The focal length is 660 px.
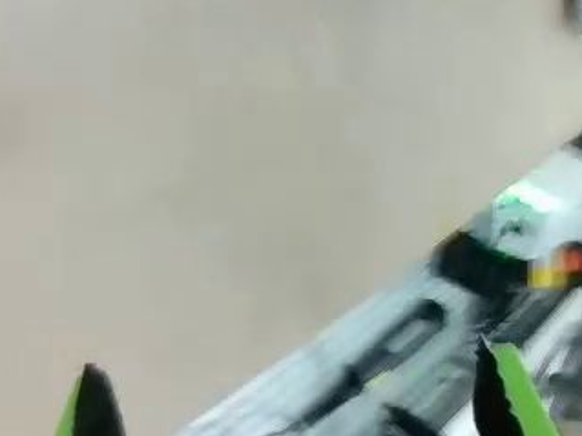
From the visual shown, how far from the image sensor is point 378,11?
0.40m

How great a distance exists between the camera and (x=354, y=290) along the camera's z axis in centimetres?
50.9

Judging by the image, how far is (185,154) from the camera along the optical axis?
0.33 m

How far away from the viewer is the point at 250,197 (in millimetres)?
382

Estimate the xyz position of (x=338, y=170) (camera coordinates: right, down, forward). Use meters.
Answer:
(0.031, -0.031, 0.429)

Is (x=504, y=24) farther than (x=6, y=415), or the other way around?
(x=504, y=24)

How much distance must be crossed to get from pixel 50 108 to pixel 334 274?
0.27 m

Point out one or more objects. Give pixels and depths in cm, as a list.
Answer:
- table (68, 101): 27.5 cm

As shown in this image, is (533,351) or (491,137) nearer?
(491,137)

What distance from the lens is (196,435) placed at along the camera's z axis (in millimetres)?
675

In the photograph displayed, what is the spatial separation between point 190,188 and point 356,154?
136 millimetres

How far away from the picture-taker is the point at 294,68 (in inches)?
14.36

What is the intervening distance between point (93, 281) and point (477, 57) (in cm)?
34.5

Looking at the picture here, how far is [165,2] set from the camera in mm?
289

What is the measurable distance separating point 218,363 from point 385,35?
0.24 metres

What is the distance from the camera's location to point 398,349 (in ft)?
2.92

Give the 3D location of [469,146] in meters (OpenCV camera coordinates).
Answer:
(0.153, -0.061, 0.548)

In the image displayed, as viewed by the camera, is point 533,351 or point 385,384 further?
point 533,351
